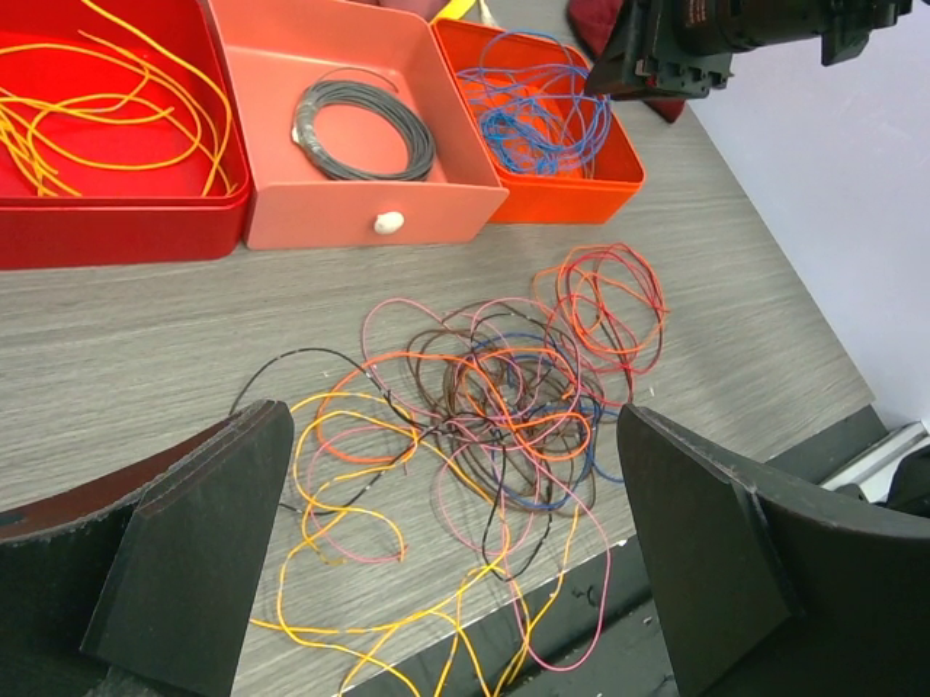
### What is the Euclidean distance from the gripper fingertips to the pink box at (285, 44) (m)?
0.439 m.

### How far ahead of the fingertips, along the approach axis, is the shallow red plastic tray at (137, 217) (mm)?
172 mm.

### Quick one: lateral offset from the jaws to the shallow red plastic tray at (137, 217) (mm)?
173 mm to the left.

